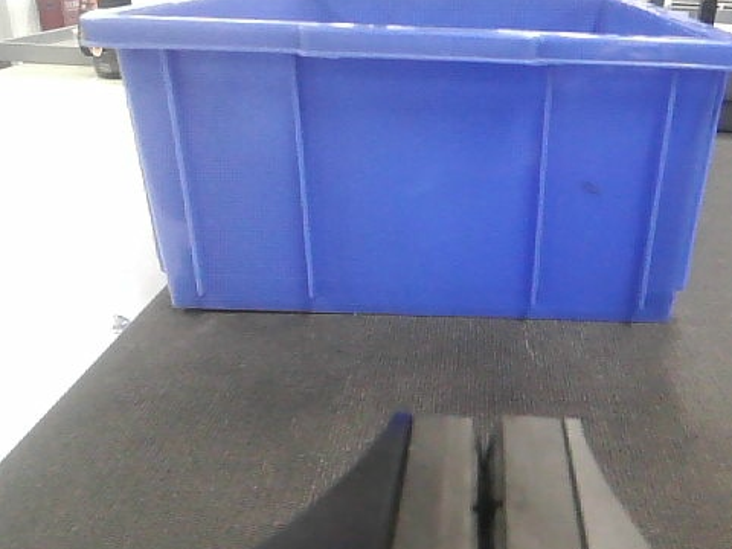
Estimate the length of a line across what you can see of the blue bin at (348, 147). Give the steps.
Real span ≈ 31.8 cm
Opposite edges: (137, 141), (709, 158)
Span in pixels = √((709 - 137)² + (158 - 141)²) = 572 px
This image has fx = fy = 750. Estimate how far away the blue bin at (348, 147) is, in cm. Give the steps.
Depth = focal length · real span / span in pixels = 750 · 31.8 / 572 = 41.7 cm
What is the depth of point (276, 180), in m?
0.423
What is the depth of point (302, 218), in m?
0.436
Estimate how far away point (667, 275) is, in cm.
46.2
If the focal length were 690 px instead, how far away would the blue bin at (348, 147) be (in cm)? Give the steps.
Depth = focal length · real span / span in pixels = 690 · 31.8 / 572 = 38.4 cm
